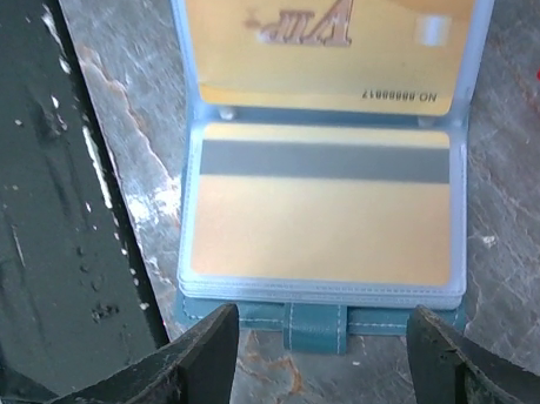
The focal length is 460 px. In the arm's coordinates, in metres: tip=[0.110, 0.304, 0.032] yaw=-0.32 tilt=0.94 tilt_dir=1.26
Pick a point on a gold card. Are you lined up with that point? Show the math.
Gold card: pixel (372, 45)
Spot straight below the gripper: (321, 314)
Error right in the image ≈ 0.016 m
Error up in the image ≈ 0.084 m
Image right, in the arm's axes = (cos(yaw), sin(yaw)) = (cos(-0.32), sin(-0.32)) = (0.949, -0.315)
Image up, in the arm's axes = (-sin(yaw), cos(yaw)) = (0.315, 0.949)
Move = error right × image right + error up × image up = 0.016 × (0.949, -0.315) + 0.084 × (0.315, 0.949) = (0.042, 0.075) m
Goal = tip + move = (0.110, 0.304) + (0.042, 0.075) = (0.152, 0.379) m
Distance to move = √(0.042² + 0.075²) = 0.086 m
Lined up (within 0.02 m)? 0.086 ≥ 0.02, so no
